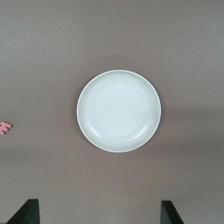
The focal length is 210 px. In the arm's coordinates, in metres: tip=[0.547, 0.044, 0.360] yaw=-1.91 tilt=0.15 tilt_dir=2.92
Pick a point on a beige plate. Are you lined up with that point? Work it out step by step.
Beige plate: pixel (118, 110)
Where the gripper would land: (107, 116)
Offset right in the picture: about 0.029 m
Offset up in the picture: about 0.013 m
Picture right, in the arm's axes = (cos(yaw), sin(yaw)) = (cos(-1.91), sin(-1.91)) = (-0.333, -0.943)
Picture up, in the arm's axes = (-sin(yaw), cos(yaw)) = (0.943, -0.333)
Move = offset right * picture right + offset up * picture up = 0.029 * (-0.333, -0.943) + 0.013 * (0.943, -0.333) = (0.003, -0.032) m
New position = tip + move = (0.547, 0.044) + (0.003, -0.032) = (0.550, 0.012) m
Distance to move = sqrt(0.003^2 + (-0.032)^2) = 0.032 m
Lined up (within 0.02 m)? 0.032 >= 0.02, so no
